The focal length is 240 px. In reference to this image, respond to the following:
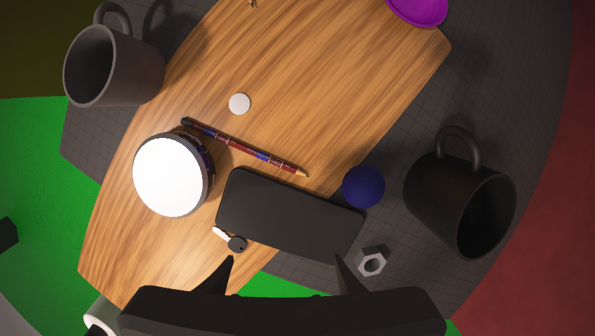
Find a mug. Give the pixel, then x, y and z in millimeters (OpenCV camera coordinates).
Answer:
(449, 192), at (129, 21, 174)

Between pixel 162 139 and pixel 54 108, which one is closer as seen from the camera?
pixel 162 139

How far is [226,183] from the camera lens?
0.767 feet

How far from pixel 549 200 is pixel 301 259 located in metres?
0.45

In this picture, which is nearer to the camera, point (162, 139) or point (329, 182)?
point (162, 139)

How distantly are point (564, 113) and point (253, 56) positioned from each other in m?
0.58

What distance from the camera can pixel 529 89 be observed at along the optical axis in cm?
23.2

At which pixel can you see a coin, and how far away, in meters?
(239, 103), 0.220 meters

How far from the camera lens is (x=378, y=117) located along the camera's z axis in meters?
0.23

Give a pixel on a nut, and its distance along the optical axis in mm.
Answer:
[372, 266], 269 mm

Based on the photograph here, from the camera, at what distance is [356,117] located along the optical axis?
232 mm

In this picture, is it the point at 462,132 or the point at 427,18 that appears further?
the point at 427,18

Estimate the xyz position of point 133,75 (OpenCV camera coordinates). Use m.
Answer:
(-0.135, -0.076, 0.156)

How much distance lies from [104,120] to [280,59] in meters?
0.21

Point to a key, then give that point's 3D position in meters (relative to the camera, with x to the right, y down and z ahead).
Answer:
[232, 241], at (-0.072, 0.082, 0.253)

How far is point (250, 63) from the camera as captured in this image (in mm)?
214

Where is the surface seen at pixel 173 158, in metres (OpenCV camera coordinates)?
(-0.112, -0.009, 0.196)

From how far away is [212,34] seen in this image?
20.3 cm

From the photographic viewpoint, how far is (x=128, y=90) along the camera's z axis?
160 mm

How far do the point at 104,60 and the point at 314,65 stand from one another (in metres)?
0.22

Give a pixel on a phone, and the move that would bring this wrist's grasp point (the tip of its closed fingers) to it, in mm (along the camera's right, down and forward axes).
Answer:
[287,217], offset (-2, -9, 93)

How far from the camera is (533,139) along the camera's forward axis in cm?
25.1

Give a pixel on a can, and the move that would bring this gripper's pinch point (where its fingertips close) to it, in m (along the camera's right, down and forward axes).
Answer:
[174, 173], offset (-0.104, -0.055, 0.049)
